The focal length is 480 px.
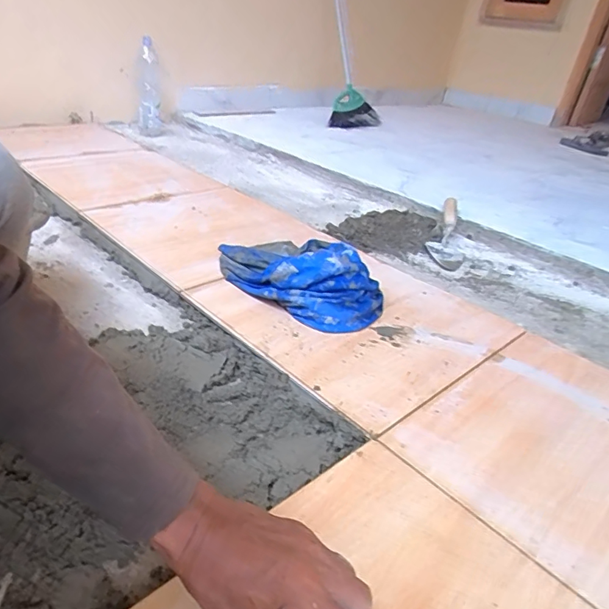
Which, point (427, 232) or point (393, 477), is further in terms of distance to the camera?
point (427, 232)

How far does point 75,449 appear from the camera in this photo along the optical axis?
0.29 m

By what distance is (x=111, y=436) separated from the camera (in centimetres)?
29.8

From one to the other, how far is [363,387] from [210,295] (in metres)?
0.30

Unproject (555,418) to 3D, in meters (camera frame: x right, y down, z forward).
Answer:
(0.312, 0.143, 0.617)

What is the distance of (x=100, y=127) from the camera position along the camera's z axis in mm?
1718

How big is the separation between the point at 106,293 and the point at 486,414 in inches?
24.00

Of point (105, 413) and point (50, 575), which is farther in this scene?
point (50, 575)

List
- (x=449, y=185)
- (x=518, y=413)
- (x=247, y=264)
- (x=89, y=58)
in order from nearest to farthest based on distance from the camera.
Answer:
(x=518, y=413)
(x=247, y=264)
(x=449, y=185)
(x=89, y=58)

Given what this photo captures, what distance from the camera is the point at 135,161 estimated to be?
4.543 feet

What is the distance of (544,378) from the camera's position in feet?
2.23

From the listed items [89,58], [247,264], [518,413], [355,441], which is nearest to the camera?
[355,441]

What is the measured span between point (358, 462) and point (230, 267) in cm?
45.1

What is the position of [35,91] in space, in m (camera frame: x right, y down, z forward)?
(-1.021, -0.807, 1.774)

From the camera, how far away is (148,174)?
128.3 cm

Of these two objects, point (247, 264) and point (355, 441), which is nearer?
point (355, 441)

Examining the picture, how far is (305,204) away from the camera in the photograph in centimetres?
131.6

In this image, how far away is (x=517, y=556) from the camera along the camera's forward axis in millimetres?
434

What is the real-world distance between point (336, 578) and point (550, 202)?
1.36m

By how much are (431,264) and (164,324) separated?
0.60m

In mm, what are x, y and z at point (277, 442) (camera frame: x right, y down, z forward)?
(-31, 157, 538)

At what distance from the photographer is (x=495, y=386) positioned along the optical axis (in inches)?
25.78

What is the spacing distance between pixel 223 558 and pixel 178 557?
3.0cm
